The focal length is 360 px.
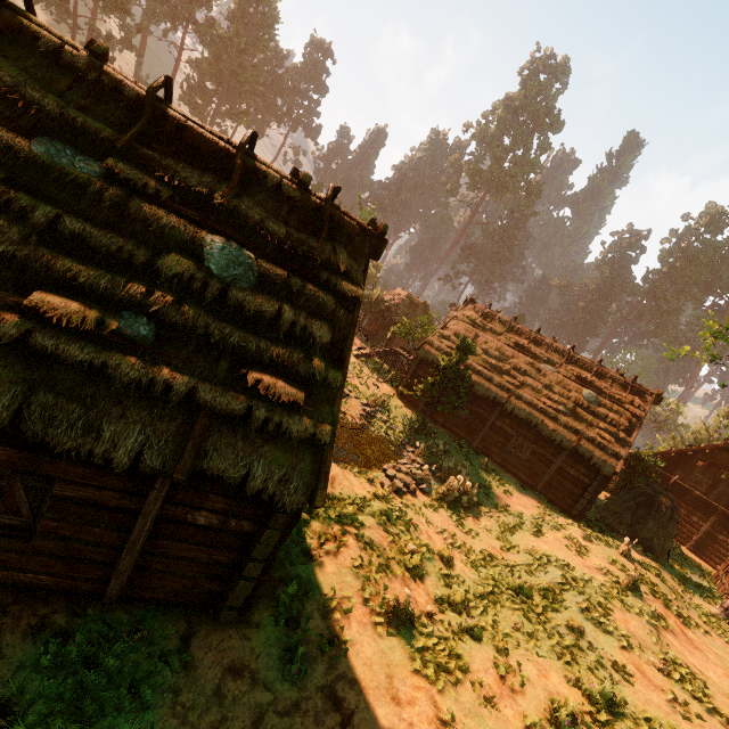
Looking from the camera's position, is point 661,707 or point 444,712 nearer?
point 444,712

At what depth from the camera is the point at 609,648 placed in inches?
372

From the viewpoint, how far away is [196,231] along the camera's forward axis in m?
6.33

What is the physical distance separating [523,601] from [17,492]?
1218cm

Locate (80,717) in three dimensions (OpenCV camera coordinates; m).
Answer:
(-3.70, 4.59, 4.75)

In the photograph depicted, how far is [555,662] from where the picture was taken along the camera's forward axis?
8859 mm

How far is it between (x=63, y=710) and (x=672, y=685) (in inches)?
494

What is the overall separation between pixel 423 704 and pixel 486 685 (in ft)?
5.82

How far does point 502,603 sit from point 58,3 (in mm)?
61305

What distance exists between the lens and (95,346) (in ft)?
16.2

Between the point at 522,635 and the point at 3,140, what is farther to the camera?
the point at 522,635

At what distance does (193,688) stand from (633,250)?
87843mm

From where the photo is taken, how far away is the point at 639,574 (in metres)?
13.8

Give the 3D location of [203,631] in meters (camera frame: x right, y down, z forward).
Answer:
(-2.87, 4.75, 6.49)

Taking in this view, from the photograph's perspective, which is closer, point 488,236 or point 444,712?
point 444,712

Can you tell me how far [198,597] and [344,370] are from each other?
4.98 m

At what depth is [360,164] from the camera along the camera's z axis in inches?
3098

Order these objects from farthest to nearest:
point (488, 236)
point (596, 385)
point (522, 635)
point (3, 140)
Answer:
point (488, 236) > point (596, 385) > point (522, 635) > point (3, 140)

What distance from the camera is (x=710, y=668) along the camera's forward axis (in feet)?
33.8

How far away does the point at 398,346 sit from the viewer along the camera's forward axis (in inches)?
1622

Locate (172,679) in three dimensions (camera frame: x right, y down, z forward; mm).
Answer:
(-2958, 4854, 5617)

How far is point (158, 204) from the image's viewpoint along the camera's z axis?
634 cm

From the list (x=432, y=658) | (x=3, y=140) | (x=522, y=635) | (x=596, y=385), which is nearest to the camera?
(x=3, y=140)
